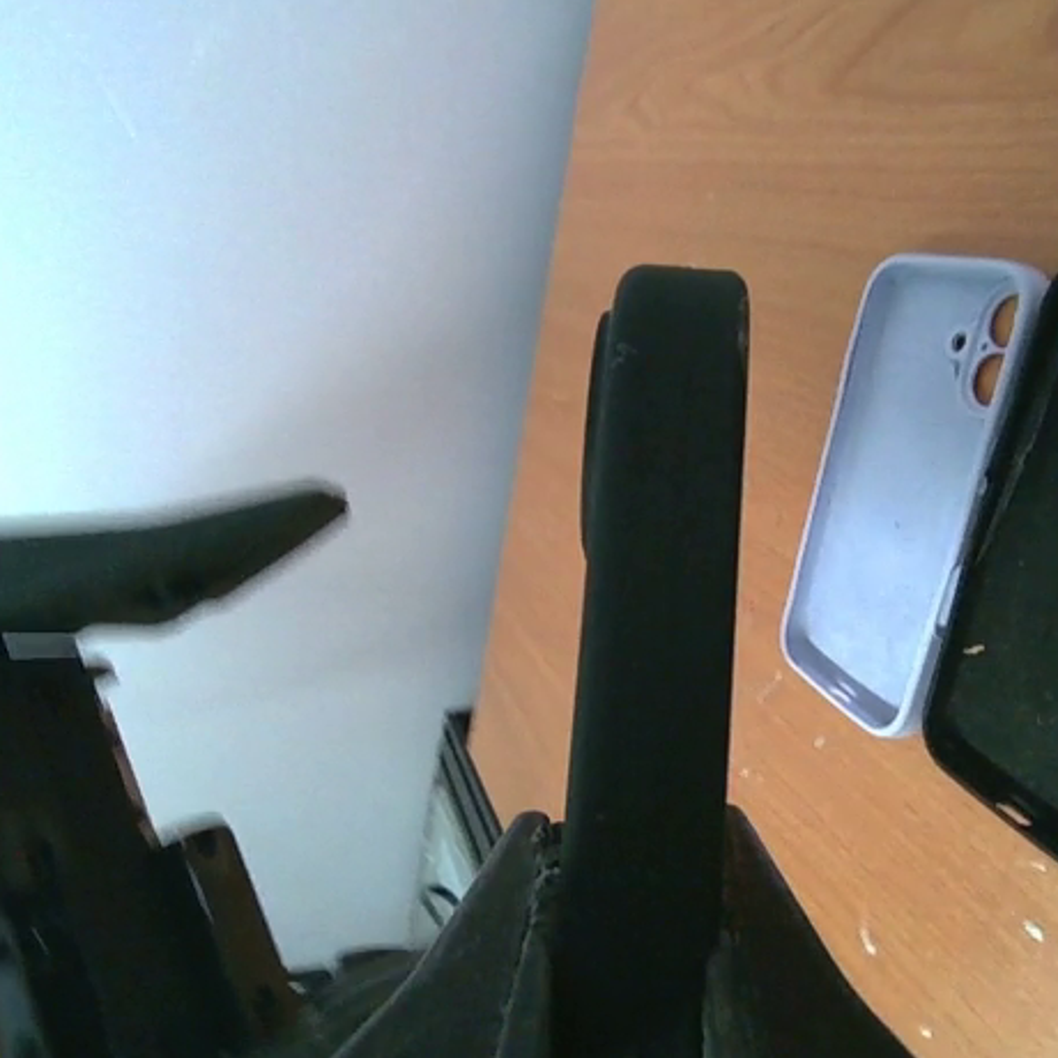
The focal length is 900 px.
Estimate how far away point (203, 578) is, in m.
0.205
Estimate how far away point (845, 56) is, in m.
0.349
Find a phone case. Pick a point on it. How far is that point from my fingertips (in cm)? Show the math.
Where the fingertips would meet: pixel (622, 840), depth ≈ 9.6 cm
Phone case: pixel (909, 445), depth ≈ 29.7 cm
Ahead = object depth − fingertip depth = 29.7 − 9.6 = 20.1 cm
Right of the fingertips ≈ 9.8 cm
Down from the fingertips ≈ -6.2 cm
Distance = √(ahead² + right² + down²) = √(20.1² + 9.8² + (-6.2)²) = 23.2 cm
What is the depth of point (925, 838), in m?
0.286
